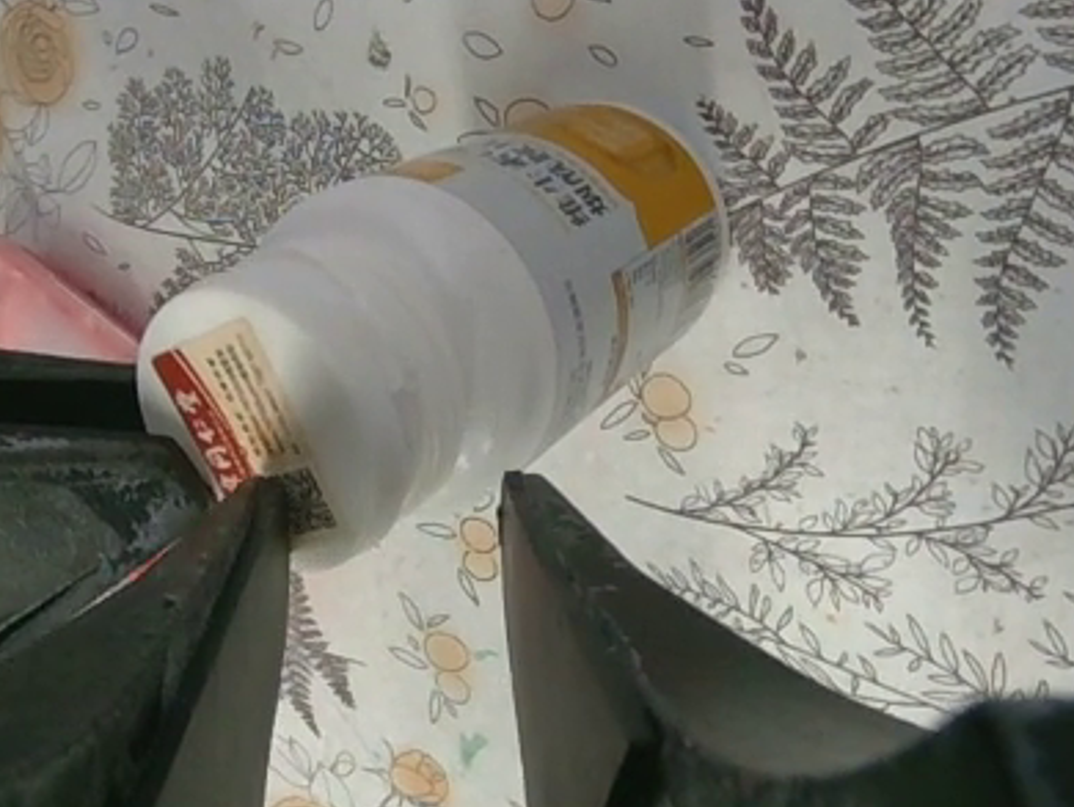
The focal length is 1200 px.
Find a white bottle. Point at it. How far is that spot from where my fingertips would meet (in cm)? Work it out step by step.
Where the fingertips would meet: at (393, 499), depth ≈ 14.9 cm
White bottle: at (480, 282), depth ≈ 15.4 cm
Ahead = object depth − fingertip depth = 15.4 − 14.9 = 0.5 cm
Right of the fingertips ≈ 1.1 cm
Down from the fingertips ≈ -2.7 cm
Total distance = √(ahead² + right² + down²) = √(0.5² + 1.1² + (-2.7)²) = 3.0 cm
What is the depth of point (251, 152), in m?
0.275
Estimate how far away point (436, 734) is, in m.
0.303
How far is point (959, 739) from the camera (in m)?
0.034
